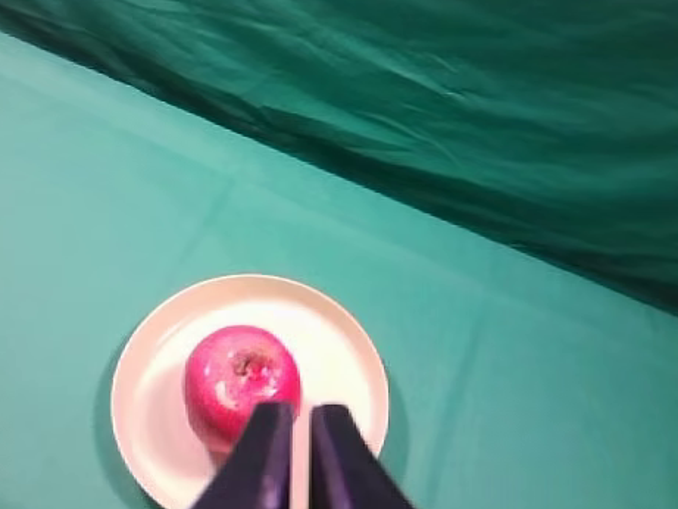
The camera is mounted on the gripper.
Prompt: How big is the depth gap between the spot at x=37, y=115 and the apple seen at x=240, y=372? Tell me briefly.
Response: The spot at x=37, y=115 sits 167 mm further back.

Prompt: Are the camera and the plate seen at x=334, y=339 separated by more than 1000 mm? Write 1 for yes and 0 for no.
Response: 0

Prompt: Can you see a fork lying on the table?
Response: No, there is no fork in view.

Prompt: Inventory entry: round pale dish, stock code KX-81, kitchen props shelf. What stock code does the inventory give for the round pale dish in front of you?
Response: The inventory gives its stock code as KX-81.

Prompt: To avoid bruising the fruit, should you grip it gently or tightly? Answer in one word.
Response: Gently

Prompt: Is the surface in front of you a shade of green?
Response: Yes, it's bluish green.

